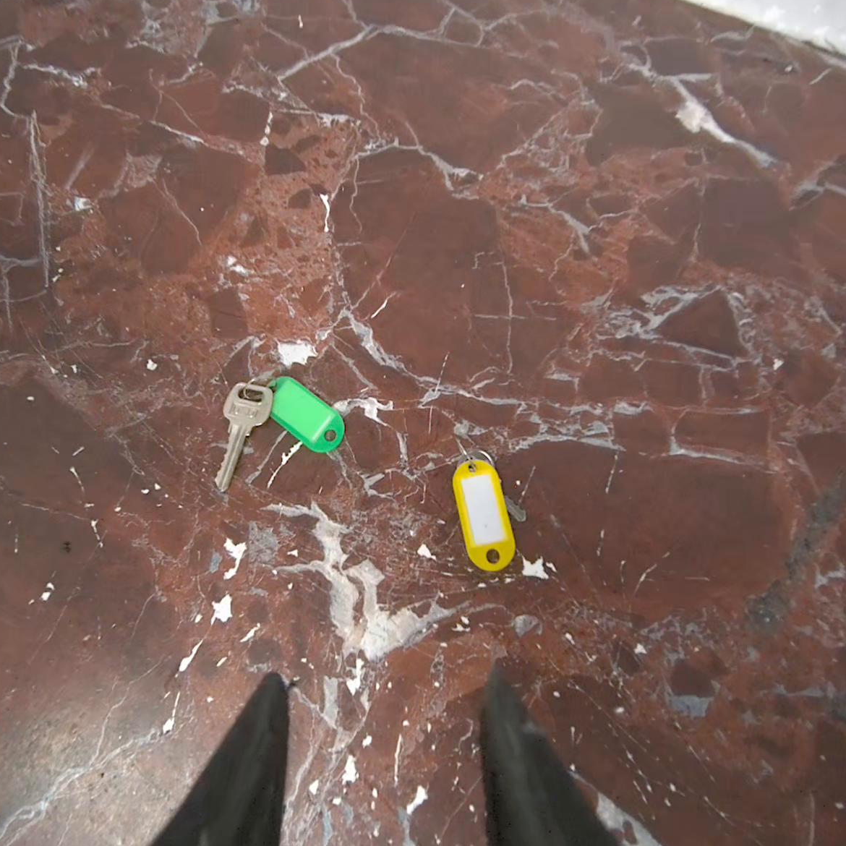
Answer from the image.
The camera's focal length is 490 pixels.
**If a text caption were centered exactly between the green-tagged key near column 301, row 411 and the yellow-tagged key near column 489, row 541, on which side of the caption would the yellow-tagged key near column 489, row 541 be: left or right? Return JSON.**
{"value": "right"}

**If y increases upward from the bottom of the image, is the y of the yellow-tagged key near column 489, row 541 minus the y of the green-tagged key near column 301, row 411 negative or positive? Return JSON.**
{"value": "negative"}

